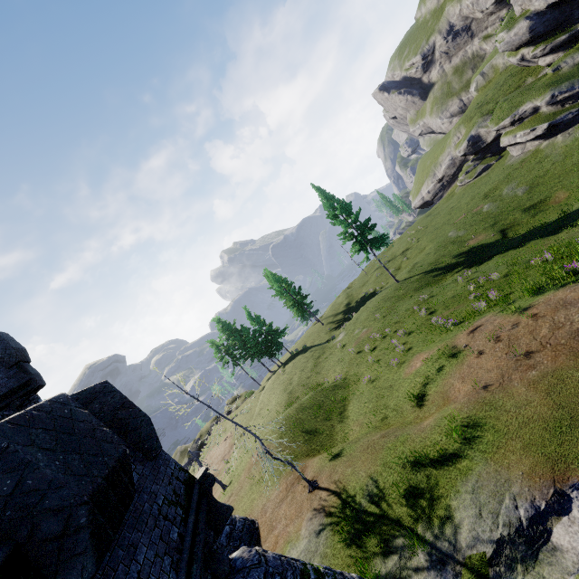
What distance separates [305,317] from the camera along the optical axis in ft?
219

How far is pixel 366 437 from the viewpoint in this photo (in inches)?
577

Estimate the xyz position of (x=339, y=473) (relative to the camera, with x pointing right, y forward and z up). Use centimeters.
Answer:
(230, 1324, -842)

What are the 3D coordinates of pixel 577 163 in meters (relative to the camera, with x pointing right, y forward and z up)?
(28.32, 28.45, 12.40)

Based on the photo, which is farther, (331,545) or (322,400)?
(322,400)

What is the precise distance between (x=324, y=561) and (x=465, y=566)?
189 inches

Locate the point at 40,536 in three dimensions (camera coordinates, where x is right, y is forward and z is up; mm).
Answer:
(-2578, 2994, -2559)

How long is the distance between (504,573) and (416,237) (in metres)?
43.7

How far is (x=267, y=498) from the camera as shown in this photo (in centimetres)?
1567

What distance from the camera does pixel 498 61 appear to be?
46.0 meters

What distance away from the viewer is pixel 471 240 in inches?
1246

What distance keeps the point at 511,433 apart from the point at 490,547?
11.1 feet

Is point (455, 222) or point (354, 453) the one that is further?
point (455, 222)

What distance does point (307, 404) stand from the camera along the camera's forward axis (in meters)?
22.5

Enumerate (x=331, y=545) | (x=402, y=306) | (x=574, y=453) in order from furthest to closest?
(x=402, y=306), (x=331, y=545), (x=574, y=453)

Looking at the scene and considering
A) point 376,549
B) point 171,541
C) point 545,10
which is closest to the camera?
point 171,541

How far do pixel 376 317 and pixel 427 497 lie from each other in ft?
68.0

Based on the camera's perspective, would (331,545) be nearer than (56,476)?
No

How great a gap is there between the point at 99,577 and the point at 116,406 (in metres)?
3.07

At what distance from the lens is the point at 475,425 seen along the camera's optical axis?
34.1ft

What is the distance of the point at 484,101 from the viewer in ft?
148

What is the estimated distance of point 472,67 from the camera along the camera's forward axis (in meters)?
55.7

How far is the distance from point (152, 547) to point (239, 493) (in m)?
17.5
